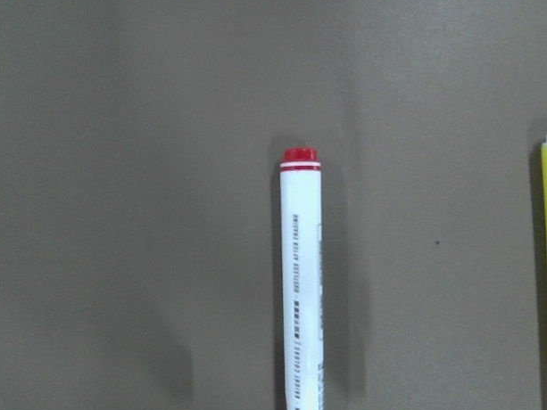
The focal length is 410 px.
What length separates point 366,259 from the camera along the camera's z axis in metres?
0.172

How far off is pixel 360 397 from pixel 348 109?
12.0 centimetres

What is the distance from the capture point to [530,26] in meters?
0.172

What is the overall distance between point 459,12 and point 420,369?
0.150m

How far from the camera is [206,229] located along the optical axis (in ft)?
0.560

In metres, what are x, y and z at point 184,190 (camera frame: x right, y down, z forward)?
(-0.037, -0.006, 0.171)

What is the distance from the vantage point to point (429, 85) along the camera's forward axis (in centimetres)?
17.2

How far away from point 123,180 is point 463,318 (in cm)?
15.2

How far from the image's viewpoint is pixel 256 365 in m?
0.171

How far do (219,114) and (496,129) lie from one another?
116 millimetres

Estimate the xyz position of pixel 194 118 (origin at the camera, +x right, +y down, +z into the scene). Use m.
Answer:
(-0.032, -0.036, 0.171)

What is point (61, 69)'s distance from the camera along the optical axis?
17.0 cm

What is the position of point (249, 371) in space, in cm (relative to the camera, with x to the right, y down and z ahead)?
(-1.0, 6.9, 17.1)

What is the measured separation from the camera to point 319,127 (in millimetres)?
171

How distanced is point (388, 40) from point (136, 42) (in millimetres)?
103

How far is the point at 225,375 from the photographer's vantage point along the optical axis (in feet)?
0.561

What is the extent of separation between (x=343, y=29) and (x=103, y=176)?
0.379 ft

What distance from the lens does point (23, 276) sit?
17.0 centimetres
